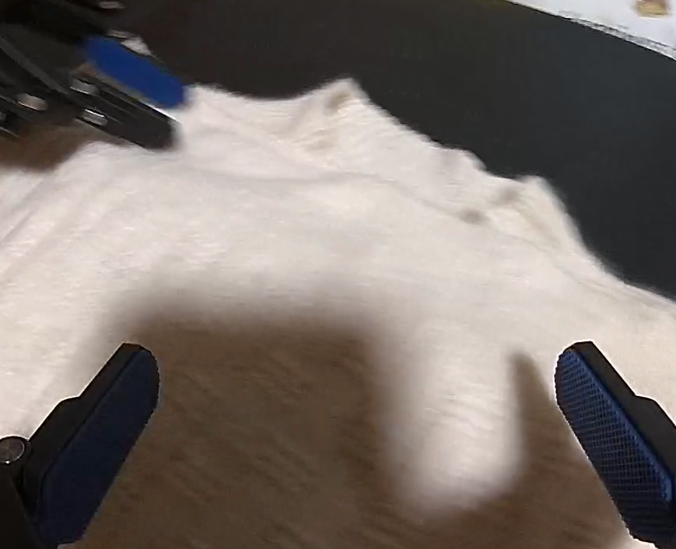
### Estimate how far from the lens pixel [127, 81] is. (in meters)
0.206

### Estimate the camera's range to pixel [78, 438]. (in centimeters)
7.9

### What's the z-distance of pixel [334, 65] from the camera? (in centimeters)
28.2

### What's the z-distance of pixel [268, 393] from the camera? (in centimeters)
14.1

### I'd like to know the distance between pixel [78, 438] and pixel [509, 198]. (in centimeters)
18.7

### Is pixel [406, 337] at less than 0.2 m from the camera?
yes

